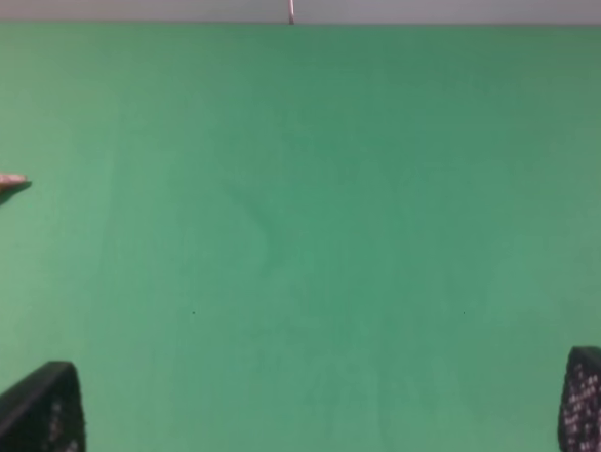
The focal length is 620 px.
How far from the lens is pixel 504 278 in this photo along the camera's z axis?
0.437 m

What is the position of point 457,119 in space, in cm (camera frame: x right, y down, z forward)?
(13.8, -9.3, 55.1)

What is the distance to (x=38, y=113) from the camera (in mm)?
572

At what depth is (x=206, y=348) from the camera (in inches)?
16.13

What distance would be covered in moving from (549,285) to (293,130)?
245 mm

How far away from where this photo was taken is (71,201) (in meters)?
0.501

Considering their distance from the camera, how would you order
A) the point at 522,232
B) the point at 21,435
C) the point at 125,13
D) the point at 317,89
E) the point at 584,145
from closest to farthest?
the point at 21,435 < the point at 522,232 < the point at 584,145 < the point at 317,89 < the point at 125,13

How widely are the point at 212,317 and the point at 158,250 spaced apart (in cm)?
7.6

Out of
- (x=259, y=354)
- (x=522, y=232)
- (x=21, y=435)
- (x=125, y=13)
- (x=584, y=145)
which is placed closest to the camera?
(x=21, y=435)

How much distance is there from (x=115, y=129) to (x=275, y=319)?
0.248 metres

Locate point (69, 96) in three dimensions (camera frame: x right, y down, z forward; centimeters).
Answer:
(-21.6, -12.1, 58.8)

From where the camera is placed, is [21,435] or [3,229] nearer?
[21,435]

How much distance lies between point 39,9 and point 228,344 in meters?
0.453

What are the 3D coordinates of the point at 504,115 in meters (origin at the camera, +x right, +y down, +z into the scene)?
(0.178, -0.097, 0.552)

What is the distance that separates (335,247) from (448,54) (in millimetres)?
267

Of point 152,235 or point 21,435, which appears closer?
point 21,435

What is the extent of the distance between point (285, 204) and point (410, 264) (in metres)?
0.110

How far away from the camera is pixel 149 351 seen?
1.345 ft

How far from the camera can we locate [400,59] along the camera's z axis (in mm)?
614

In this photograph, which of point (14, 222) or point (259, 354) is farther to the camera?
point (14, 222)

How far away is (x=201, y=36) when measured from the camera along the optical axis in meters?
0.648

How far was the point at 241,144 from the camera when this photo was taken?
54.0cm

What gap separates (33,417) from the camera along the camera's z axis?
0.307 feet
